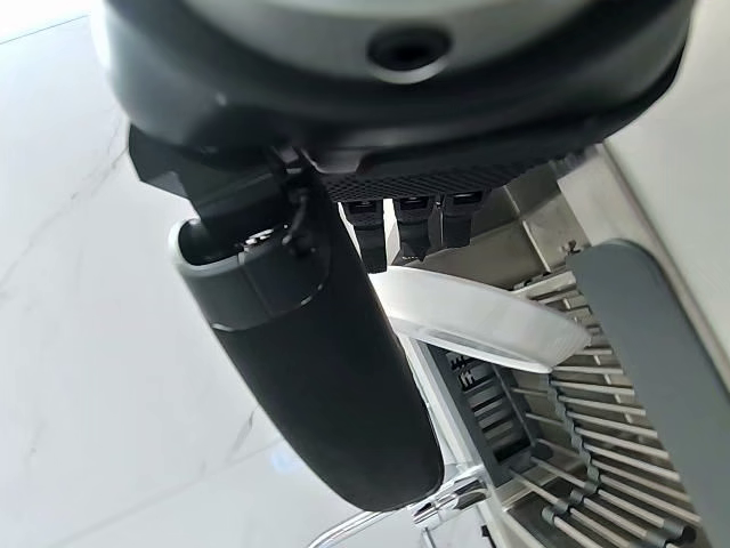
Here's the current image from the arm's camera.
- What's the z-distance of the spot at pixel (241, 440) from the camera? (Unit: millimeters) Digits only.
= 509
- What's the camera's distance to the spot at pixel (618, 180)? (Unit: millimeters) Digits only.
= 103
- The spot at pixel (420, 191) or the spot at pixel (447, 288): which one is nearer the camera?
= spot at pixel (420, 191)
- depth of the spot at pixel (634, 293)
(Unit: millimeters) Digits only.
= 108
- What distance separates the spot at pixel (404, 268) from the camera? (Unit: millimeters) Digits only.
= 195
